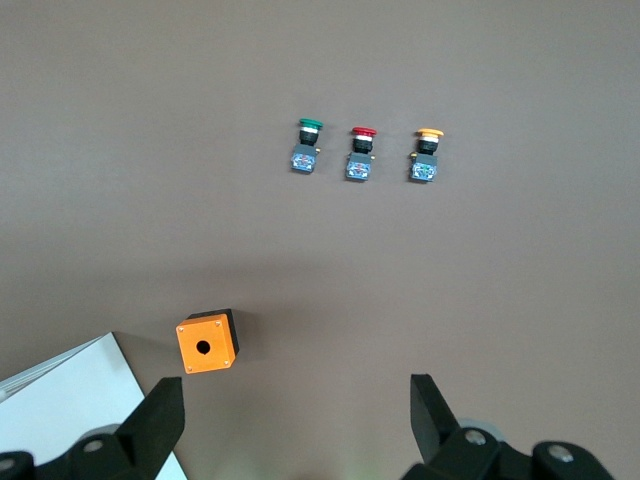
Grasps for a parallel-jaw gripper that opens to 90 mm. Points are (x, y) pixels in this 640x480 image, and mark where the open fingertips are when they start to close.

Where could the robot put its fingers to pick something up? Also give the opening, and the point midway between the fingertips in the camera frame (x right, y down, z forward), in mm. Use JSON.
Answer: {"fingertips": [[406, 153], [440, 158]], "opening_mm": 54, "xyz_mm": [157, -133, 601]}

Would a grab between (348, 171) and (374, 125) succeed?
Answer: No

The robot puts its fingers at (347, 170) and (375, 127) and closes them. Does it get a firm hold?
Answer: No

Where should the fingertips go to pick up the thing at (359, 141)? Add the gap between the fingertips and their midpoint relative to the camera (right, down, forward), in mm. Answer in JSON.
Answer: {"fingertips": [[343, 152], [379, 157]], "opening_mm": 57, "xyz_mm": [61, -135, 604]}

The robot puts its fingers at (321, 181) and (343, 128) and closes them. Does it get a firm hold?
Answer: No

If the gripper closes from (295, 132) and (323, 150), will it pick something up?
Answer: Yes

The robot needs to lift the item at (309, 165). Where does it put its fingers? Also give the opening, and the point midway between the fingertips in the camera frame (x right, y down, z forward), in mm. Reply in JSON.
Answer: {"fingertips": [[291, 143], [323, 149]], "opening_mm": 51, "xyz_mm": [-23, -148, 604]}

